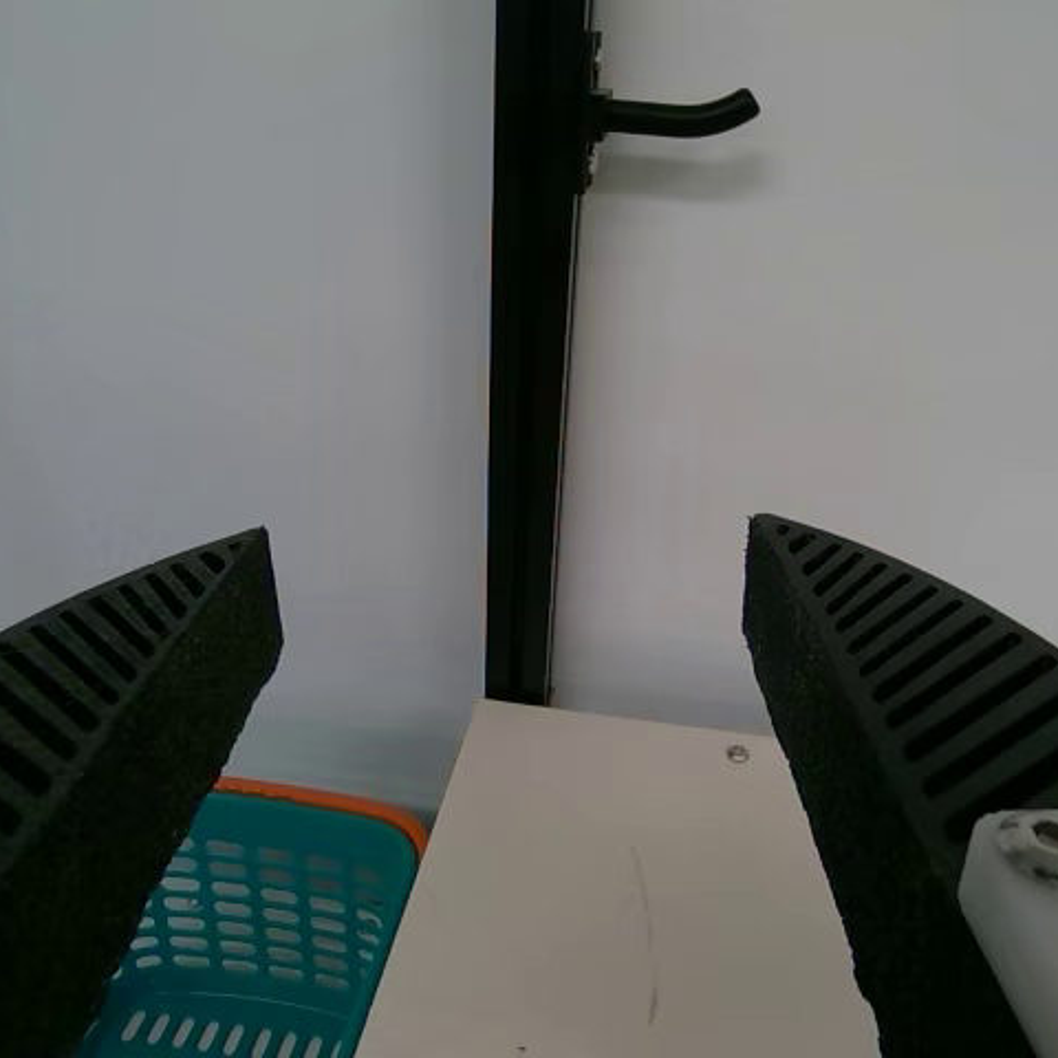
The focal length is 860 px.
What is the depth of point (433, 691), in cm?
62.8
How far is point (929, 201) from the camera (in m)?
0.443
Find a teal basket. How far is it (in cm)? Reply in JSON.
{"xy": [265, 931], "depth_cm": 58.1}
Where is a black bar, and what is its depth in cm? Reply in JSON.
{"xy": [541, 38], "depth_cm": 38.1}
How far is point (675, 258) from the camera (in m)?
0.469
